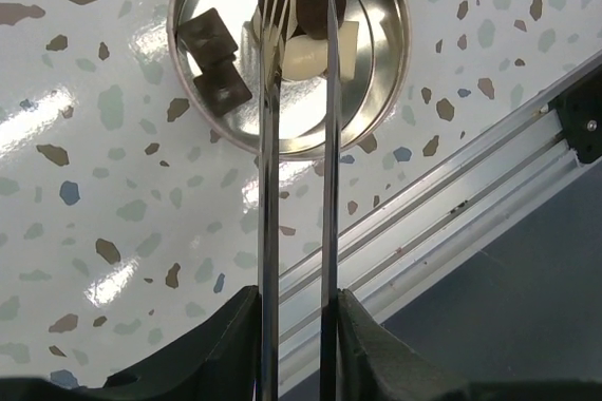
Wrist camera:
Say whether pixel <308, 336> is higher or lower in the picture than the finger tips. lower
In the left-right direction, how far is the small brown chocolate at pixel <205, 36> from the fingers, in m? left by 0.058 m
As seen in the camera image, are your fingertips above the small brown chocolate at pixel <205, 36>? no
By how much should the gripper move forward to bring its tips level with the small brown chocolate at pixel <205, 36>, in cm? 16.5 cm
